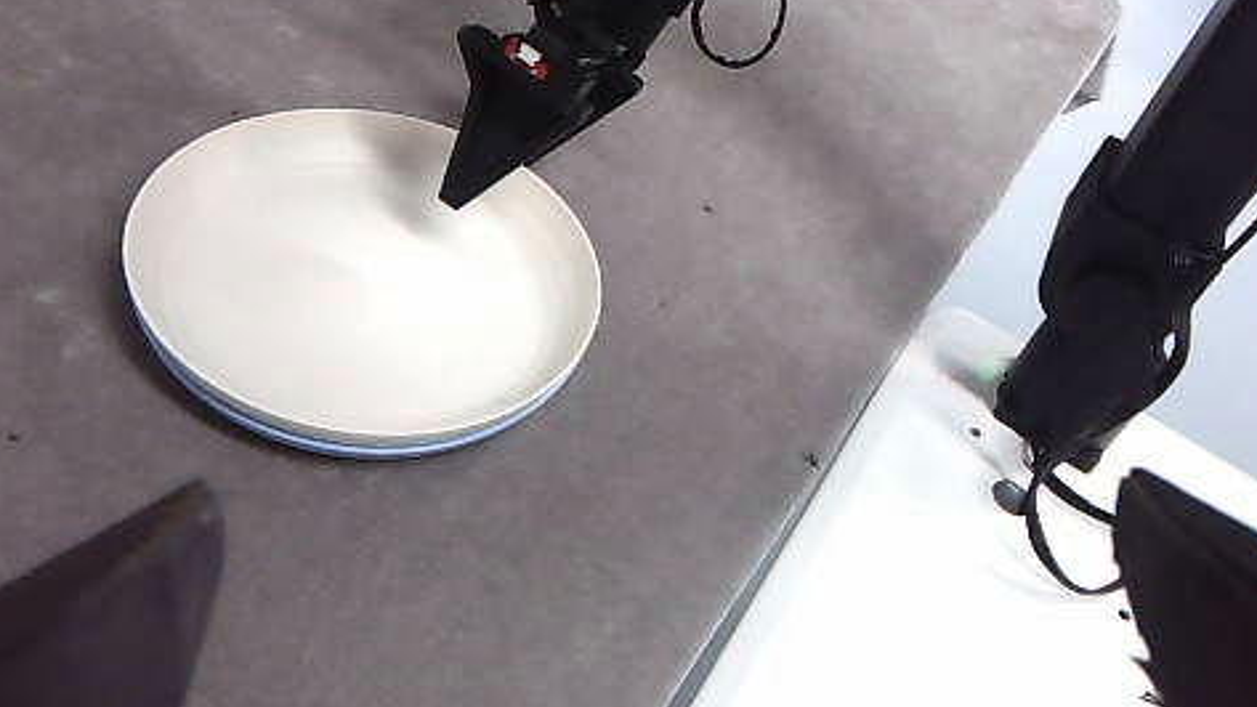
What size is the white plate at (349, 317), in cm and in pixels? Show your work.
True span: about 20.1 cm
Edges: (128, 283), (599, 283)
Apparent span = 599 - 128 = 471 px
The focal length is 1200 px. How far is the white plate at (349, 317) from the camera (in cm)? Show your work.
Distance = focal length * true span / apparent span = 1200 * 20.1 / 471 = 51.2 cm
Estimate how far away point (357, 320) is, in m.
0.531
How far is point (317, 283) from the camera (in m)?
0.538
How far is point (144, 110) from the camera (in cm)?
59.3
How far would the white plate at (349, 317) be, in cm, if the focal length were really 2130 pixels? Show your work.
Distance = focal length * true span / apparent span = 2130 * 20.1 / 471 = 90.9 cm
